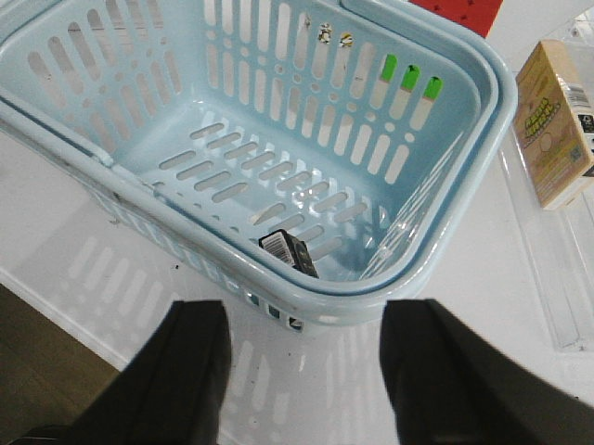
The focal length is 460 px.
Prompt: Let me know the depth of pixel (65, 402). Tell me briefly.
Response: The camera is 1043 mm from pixel (65, 402).

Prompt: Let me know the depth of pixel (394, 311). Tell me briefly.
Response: The camera is 106 mm from pixel (394, 311).

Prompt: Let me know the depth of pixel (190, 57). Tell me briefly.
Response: The camera is 454 mm from pixel (190, 57).

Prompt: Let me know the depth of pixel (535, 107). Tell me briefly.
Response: The camera is 476 mm from pixel (535, 107).

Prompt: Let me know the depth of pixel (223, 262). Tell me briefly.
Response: The camera is 226 mm from pixel (223, 262).

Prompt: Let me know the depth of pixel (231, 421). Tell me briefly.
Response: The camera is 357 mm from pixel (231, 421).

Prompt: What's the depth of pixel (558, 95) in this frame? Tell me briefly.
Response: About 443 mm.

